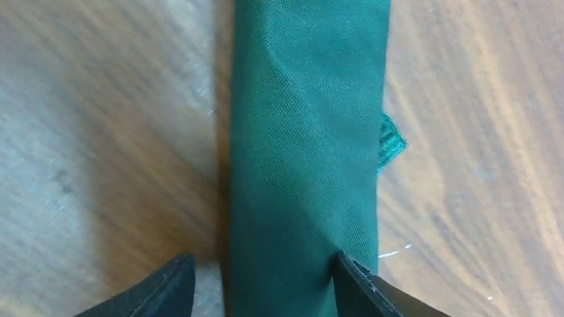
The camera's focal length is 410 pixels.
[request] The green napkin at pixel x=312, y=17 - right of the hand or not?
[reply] yes
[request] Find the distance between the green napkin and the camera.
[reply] That's 5.1 inches.
